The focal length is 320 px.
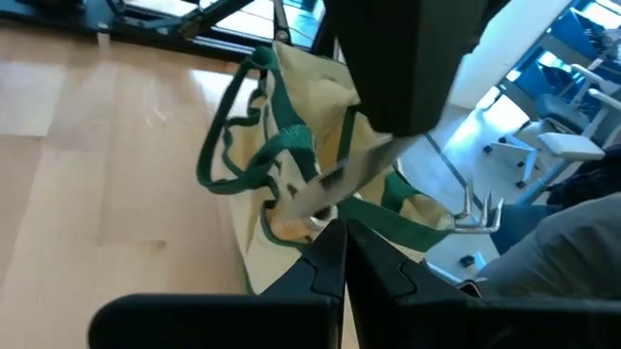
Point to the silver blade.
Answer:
(334, 179)

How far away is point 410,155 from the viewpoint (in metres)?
2.158

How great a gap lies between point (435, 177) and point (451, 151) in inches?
19.42

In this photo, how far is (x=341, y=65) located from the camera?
0.897 ft

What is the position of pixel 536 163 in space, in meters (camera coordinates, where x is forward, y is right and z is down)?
(2.582, 1.850, -0.119)

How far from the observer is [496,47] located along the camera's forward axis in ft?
8.939

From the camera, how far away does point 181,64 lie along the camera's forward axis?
43.0 centimetres

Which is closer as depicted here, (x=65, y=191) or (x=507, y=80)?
(x=65, y=191)

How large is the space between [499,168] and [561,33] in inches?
63.14

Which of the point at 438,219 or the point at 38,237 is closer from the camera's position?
the point at 438,219

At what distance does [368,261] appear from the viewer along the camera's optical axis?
0.074 m

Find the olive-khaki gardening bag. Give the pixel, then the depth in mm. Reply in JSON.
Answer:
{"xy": [290, 107], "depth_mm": 192}

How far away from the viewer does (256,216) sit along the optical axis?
21.1 cm

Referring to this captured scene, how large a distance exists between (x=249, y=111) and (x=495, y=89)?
12.488ft

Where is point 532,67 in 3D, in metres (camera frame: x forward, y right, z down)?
(3.067, 2.161, -1.091)

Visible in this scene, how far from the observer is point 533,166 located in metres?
2.536

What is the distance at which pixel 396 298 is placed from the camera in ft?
0.189

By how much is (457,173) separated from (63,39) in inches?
90.70

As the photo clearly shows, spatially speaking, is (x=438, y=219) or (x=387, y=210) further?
(x=438, y=219)
